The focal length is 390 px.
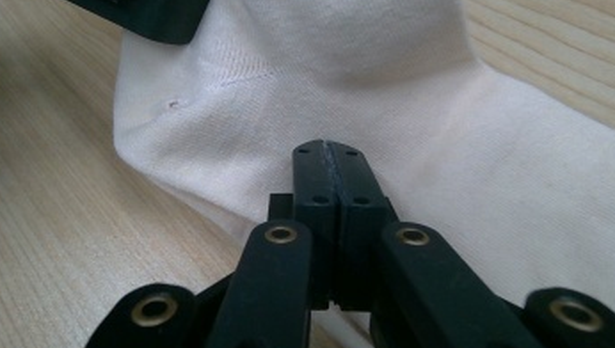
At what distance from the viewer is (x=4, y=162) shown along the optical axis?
0.133 meters

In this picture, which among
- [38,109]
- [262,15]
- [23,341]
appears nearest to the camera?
[262,15]

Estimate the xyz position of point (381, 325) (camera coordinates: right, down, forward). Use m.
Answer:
(0.014, 0.028, 0.073)

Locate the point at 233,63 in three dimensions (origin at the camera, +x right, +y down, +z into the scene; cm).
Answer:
(-1.7, -2.6, 8.8)

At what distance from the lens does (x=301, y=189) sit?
0.078 metres

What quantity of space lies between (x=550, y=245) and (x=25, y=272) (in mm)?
141

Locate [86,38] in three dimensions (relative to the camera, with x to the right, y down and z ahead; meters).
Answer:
(-0.095, -0.058, 0.159)

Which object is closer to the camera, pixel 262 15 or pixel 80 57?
pixel 262 15

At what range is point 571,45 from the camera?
0.131 m

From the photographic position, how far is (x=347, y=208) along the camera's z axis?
72 mm

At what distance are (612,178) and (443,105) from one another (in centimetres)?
4.3

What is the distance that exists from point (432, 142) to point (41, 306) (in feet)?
0.387

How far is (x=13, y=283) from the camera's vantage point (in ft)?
0.365

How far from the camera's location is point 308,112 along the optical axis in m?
0.098

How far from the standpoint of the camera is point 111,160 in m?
0.128

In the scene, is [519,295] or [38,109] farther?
[38,109]

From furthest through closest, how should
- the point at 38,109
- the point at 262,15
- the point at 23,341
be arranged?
the point at 38,109, the point at 23,341, the point at 262,15

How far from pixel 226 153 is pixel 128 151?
25 millimetres

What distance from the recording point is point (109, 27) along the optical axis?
0.160 metres

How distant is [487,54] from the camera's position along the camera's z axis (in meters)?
0.133

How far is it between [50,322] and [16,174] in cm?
5.6

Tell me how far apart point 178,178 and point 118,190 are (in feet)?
0.125

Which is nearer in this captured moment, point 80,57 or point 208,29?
point 208,29
